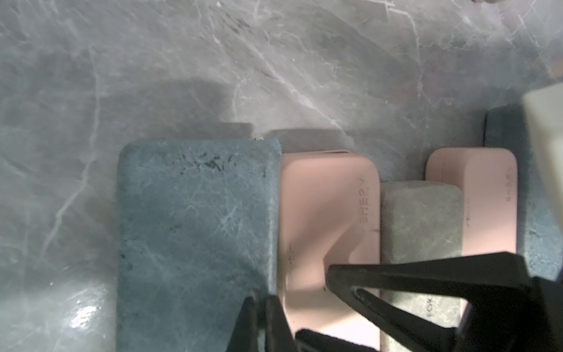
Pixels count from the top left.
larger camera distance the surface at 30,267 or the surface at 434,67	The surface at 434,67.
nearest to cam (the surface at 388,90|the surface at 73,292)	The surface at 73,292.
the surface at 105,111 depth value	12.6 cm.
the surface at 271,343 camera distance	7.4 cm.
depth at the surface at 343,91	17.9 cm.
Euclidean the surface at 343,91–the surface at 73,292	18.5 cm.
